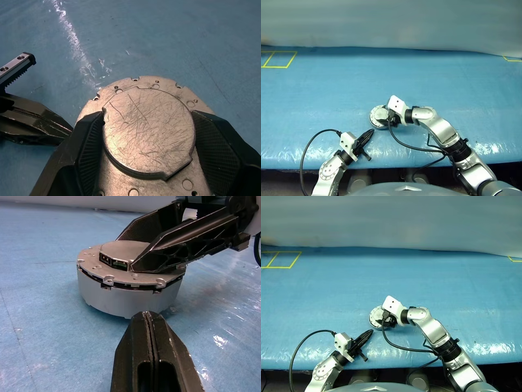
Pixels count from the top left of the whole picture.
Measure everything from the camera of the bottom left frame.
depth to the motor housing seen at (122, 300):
11.5 centimetres
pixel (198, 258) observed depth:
11.6 centimetres
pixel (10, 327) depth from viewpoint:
10.6 centimetres
